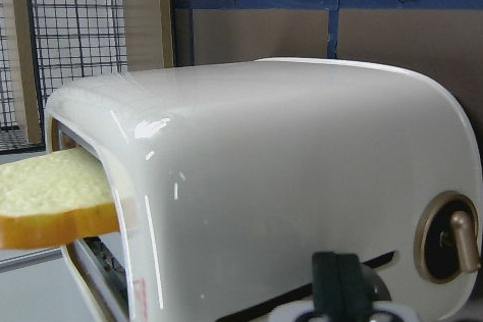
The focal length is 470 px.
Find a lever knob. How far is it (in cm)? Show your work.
Location: (463, 226)
Endpoints: (459, 211), (473, 271)
Size in the image = √((473 − 459)² + (271 − 211)²) = 62 px
Actual size ≈ 2.5 cm
Distance from the camera = focal length × actual size / size in the image = 470 × 2.5 / 62 = 19.0 cm
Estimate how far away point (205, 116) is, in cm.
16.7
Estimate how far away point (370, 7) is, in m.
0.283
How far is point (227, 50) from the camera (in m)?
0.445
